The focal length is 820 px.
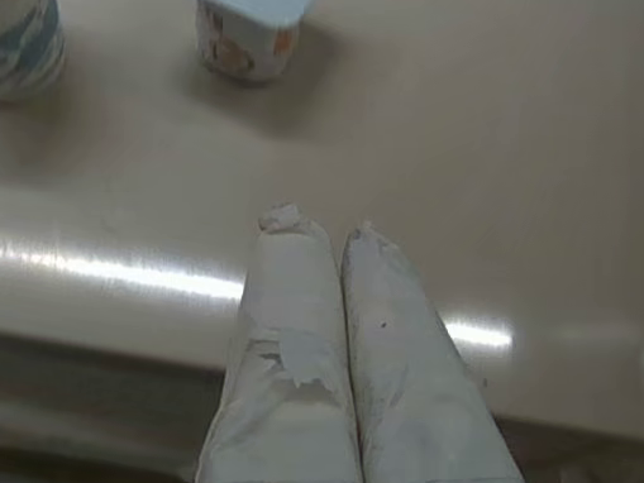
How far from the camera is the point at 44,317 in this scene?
341 mm

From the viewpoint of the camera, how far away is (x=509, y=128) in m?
0.40

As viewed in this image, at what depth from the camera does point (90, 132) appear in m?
0.38

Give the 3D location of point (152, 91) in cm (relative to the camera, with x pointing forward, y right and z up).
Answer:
(38.7, -7.9, 6.9)

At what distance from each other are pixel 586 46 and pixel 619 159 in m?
0.06

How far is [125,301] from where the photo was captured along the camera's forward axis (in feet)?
1.14

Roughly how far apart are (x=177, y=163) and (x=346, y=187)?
7.7cm

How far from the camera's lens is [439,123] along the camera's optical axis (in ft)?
1.31

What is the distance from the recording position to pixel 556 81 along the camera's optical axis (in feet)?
1.36

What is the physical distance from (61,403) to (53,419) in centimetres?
1.8

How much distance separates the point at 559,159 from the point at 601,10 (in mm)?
90

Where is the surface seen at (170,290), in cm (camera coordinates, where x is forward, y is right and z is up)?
(35.3, -6.6, -2.1)

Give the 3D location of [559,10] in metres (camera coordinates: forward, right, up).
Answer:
(0.431, 0.117, 0.114)

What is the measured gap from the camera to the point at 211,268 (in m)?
0.36

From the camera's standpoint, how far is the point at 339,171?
0.38 metres

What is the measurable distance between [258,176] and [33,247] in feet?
0.34

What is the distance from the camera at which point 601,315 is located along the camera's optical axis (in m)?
0.37

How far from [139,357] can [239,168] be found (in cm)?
9.7
